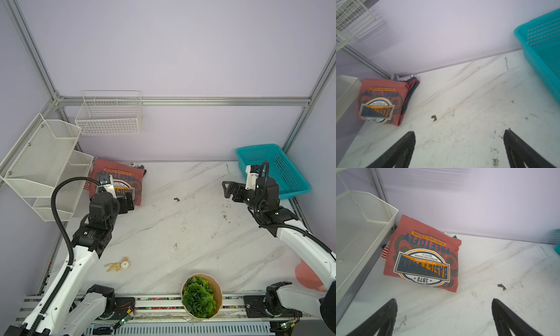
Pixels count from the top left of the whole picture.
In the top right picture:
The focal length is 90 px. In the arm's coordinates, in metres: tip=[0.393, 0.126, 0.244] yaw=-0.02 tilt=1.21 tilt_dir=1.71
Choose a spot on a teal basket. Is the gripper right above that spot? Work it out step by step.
Teal basket: at (558, 81)
Going straight down, the gripper lands at: (491, 158)
Gap right in the picture ~ 0.183 m
Gap up in the picture ~ 0.116 m
Picture right, in the arm's axes = (cos(yaw), sin(yaw)) = (cos(-0.02), sin(-0.02)) = (1.000, -0.020)
Picture up, in the arm's axes = (-sin(yaw), cos(yaw)) = (0.020, 1.000)
Move = gap right * picture right + gap up * picture up = 0.183 * (1.000, -0.020) + 0.116 * (0.020, 1.000) = (0.185, 0.112) m
Target = tip + move = (0.393, 0.126) + (0.185, 0.112) = (0.578, 0.238) m
Distance to move = sqrt(0.185**2 + 0.112**2) = 0.216 m
Lined up (within 0.02 m)? 0.216 >= 0.02, so no
